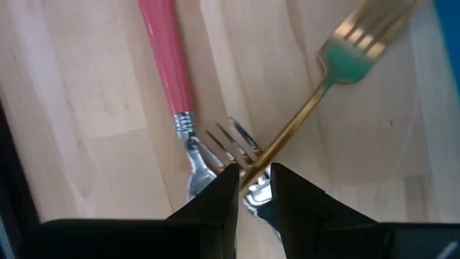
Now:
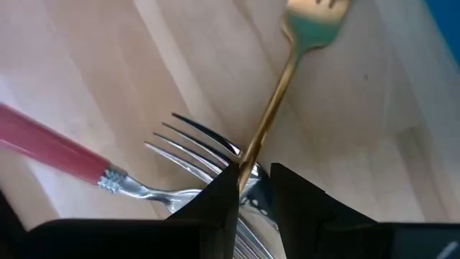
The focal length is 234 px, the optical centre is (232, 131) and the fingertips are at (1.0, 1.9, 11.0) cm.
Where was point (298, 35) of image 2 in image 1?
[331, 67]
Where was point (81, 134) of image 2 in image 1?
[115, 113]
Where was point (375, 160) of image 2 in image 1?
[382, 194]
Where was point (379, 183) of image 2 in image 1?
[380, 215]
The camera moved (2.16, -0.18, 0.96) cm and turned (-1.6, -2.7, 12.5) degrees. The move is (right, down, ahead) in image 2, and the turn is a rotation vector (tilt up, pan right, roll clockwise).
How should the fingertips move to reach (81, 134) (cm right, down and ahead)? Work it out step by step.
Match in image 1: (115, 113)
Lens distortion: small
Corrected for the turn = (115, 113) rotated by (1.6, 2.7, -12.5) degrees = (127, 131)
Shift in x = 127 - 81 = 46 px
Pixels from centre = 127 - 232 = -105 px
Depth = (focal length · move right - pixels from centre · move ahead) / shift = (234 · 2.16 - (-105) · 0.96) / 46 = (505.44 - (-100.8)) / 46 = 606.24 / 46 = 13.2 cm
Right of the camera = (x - centre x) · depth / focal length = (81 - 232) · 13.2 / 234 = -8.5 cm
Down from the camera = (y - centre y) · depth / focal length = (134 - 131) · 13.2 / 234 = 0.2 cm
Offset = (right, down, depth) - fingertips = (-8.5, 0.2, 13.2) - (1.0, 1.9, 11.0) = (-9.5, -1.7, 2.2) cm
Between the fingers? no
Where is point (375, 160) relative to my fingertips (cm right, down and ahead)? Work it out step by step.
Match in image 1: (382, 194)
Lens distortion: small
Corrected for the turn = (382, 194) rotated by (1.6, 2.7, -12.5) degrees = (407, 153)
Shift in x = 407 - 375 = 32 px
Pixels from centre = 407 - 232 = 175 px
Depth = (focal length · move right - pixels from centre · move ahead) / shift = (234 · 2.16 - 175 · 0.96) / 32 = (505.44 - 168) / 32 = 337.44 / 32 = 10.5 cm
Right of the camera = (x - centre x) · depth / focal length = (375 - 232) · 10.5 / 234 = 6.4 cm
Down from the camera = (y - centre y) · depth / focal length = (160 - 131) · 10.5 / 234 = 1.3 cm
Offset = (right, down, depth) - fingertips = (6.4, 1.3, 10.5) - (1.0, 1.9, 11.0) = (5.4, -0.6, -0.5) cm
Between the fingers? no
